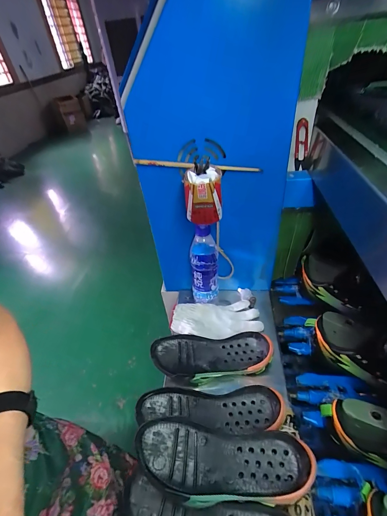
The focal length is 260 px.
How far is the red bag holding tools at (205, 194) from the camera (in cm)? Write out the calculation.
Edges: (203, 164), (204, 225)
Physical size ≈ 11.2 cm
Size in pixels = √((204 - 203)² + (225 - 164)²) = 61 px
Depth = focal length × physical size / size in pixels = 260 × 11.2 / 61 = 47.7 cm
